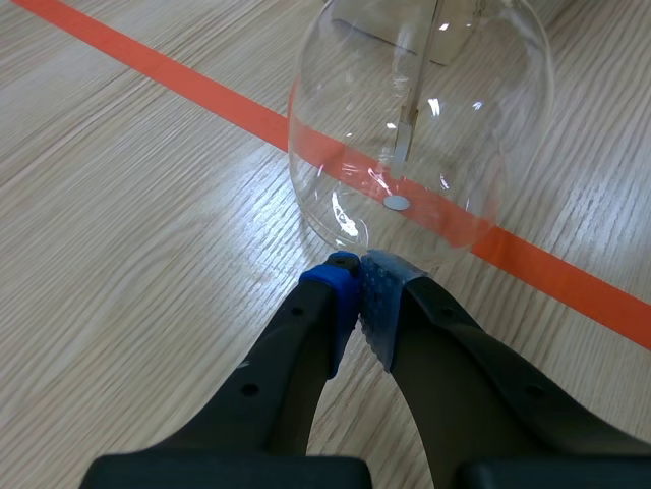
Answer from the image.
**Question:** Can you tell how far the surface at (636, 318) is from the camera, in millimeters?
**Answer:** 165

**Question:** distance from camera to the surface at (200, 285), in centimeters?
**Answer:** 17.4

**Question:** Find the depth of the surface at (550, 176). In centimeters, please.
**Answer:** 20.1

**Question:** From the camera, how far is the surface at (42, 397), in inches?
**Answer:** 6.0

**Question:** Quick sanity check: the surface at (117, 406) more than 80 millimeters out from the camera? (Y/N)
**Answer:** Y

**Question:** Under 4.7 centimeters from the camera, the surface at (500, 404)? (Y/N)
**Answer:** N

